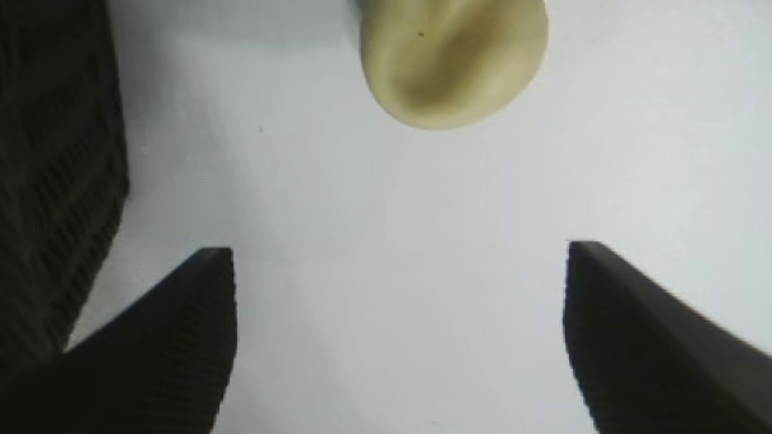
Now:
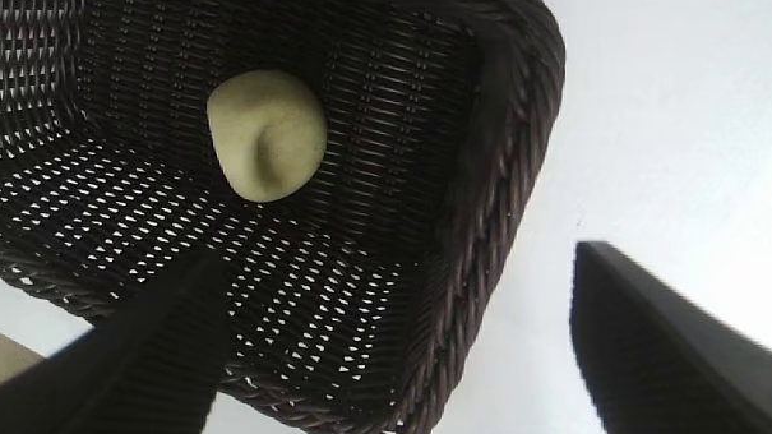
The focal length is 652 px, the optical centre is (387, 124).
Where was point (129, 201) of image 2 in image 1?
out of view
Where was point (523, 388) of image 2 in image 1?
[262, 322]
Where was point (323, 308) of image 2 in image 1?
out of view
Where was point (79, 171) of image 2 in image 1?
out of view
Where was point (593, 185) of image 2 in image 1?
[250, 80]
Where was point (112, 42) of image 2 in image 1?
out of view
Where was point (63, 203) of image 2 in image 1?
out of view
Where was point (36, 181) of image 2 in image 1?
out of view
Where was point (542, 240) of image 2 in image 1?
[220, 159]
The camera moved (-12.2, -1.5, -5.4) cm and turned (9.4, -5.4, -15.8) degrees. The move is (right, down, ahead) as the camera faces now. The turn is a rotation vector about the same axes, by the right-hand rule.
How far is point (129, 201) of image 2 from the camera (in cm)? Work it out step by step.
Same point in image 1: out of view, so can't triangulate
Depth by eye: about 33.4 cm
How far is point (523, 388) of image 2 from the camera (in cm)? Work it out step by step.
Same point in image 1: (262, 322)
Lens distortion: small
Corrected for the turn = (262, 322) rotated by (-9.4, 5.4, 15.8) degrees = (252, 404)
Shift in x = 252 - 523 = -271 px
Pixels from centre = 252 - 387 = -135 px
Depth = (focal length * move right - pixels from centre * move ahead) / shift = (652 * (-12.2) - (-135) * (-5.4)) / (-271) = (-7954.4 - 729) / (-271) = -8683.4 / (-271) = 32.0 cm
